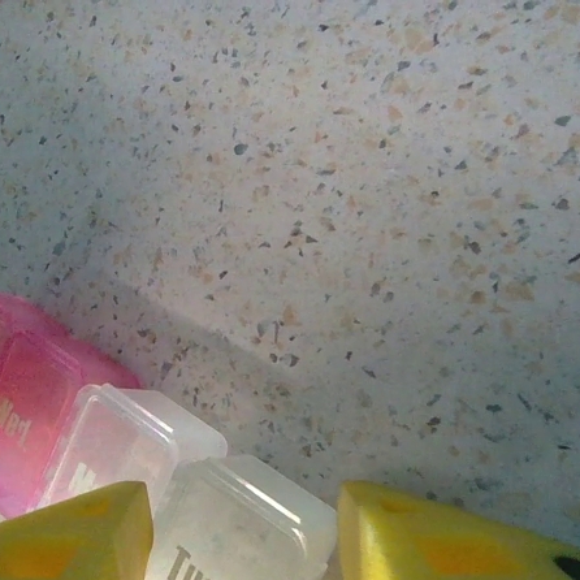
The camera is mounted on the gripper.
What two moves in the plane perpendicular to the gripper's axis would put the TCP in line with the small pill organizer located at x=246, y=540? Measure in centimetres.
Answer:
right 0.1, down 0.3
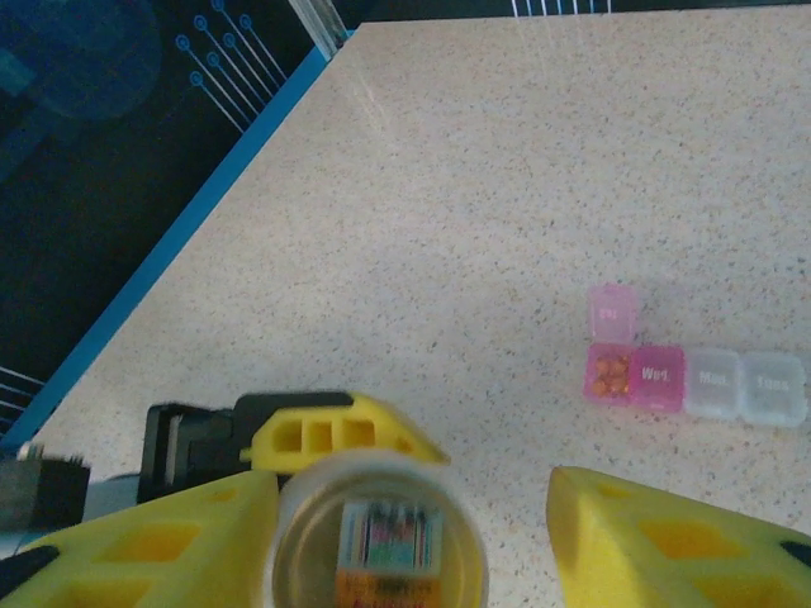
What two moves in the plane perpendicular to the gripper's axis would put the TCP in line with the label located at x=389, y=545? Measure in centimetres.
Answer:
left 0.5, down 2.5
